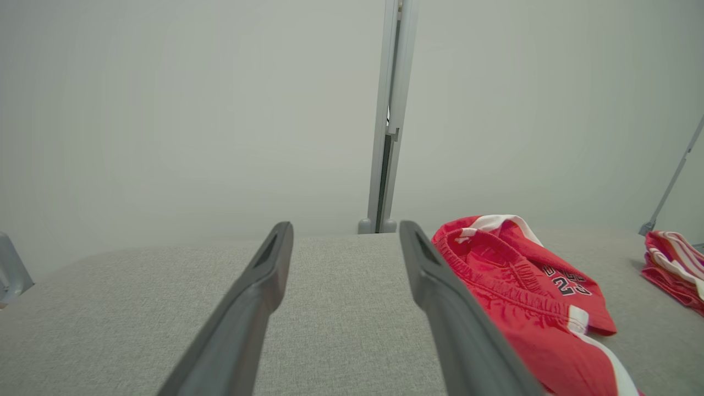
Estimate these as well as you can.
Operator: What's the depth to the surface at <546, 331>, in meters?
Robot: 0.224 m
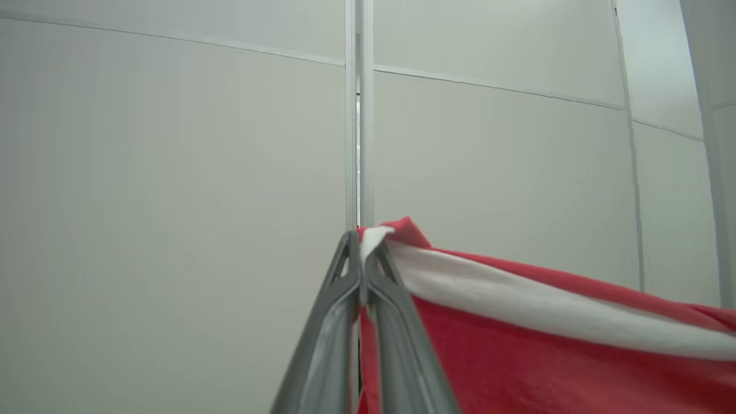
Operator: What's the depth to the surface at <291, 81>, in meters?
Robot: 0.612 m
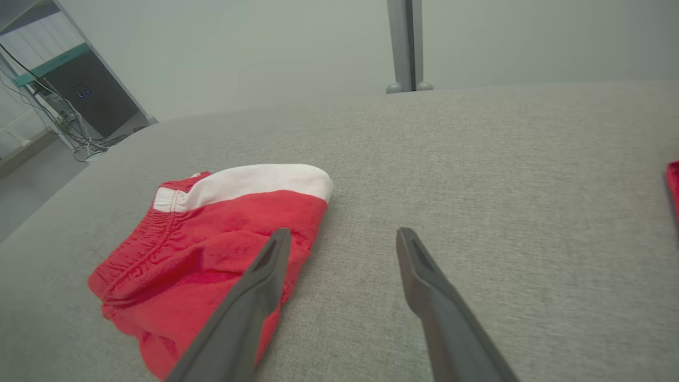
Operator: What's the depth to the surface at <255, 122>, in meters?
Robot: 0.397 m
